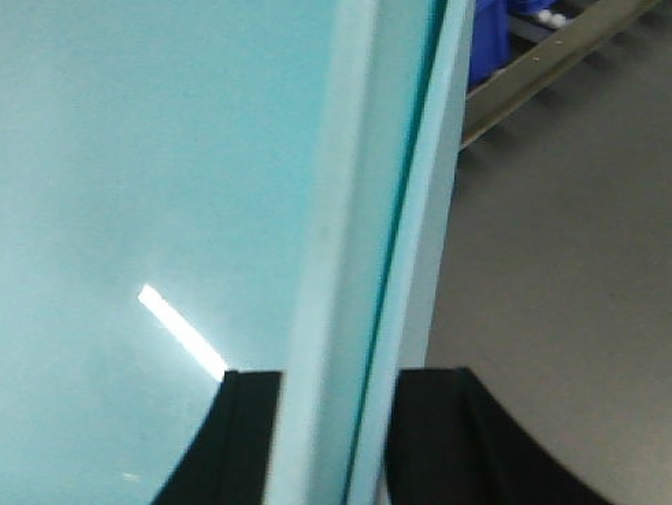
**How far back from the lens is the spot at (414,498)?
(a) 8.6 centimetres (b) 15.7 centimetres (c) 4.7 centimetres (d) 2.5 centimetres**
(a) 8.6 centimetres

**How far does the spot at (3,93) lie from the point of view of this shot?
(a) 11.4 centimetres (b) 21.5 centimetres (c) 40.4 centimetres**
(b) 21.5 centimetres

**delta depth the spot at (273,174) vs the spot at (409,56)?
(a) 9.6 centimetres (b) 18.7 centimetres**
(a) 9.6 centimetres

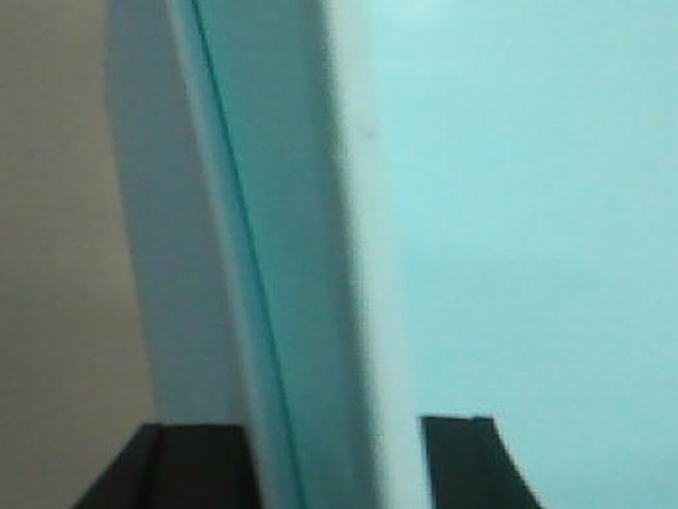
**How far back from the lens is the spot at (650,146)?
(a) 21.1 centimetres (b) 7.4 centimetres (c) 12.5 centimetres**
(a) 21.1 centimetres

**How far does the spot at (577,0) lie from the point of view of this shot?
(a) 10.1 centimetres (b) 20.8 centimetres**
(b) 20.8 centimetres

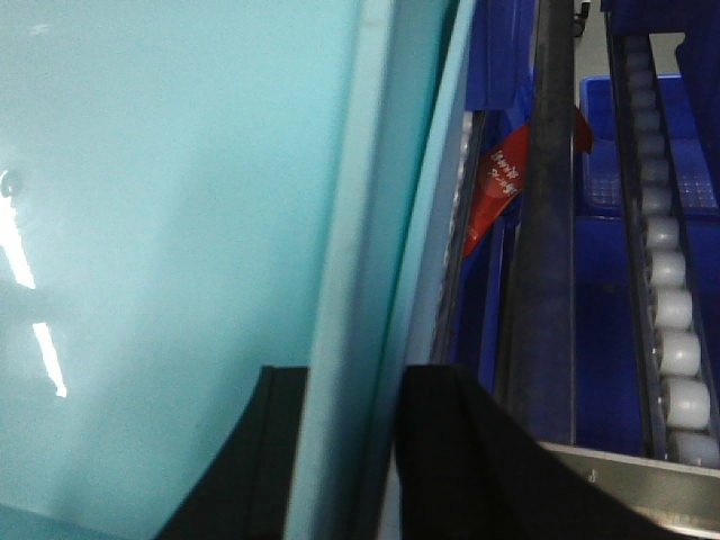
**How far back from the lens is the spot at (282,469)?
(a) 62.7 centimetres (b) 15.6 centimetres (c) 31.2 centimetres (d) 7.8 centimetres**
(d) 7.8 centimetres

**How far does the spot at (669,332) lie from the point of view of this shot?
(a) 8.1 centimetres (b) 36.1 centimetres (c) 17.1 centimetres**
(b) 36.1 centimetres

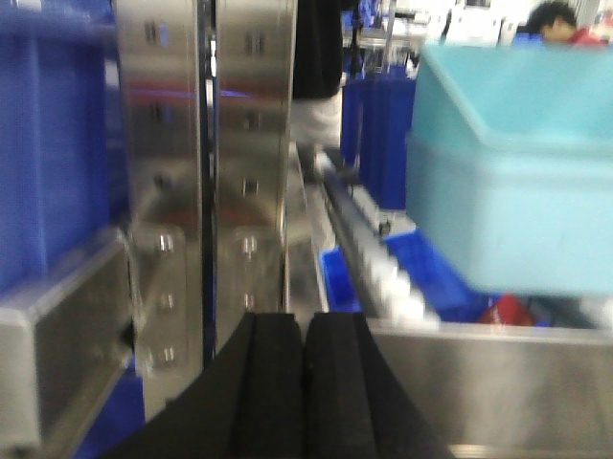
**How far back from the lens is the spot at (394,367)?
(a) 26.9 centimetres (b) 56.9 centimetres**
(a) 26.9 centimetres

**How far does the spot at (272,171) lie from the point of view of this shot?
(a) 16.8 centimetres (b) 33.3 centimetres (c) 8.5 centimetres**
(b) 33.3 centimetres

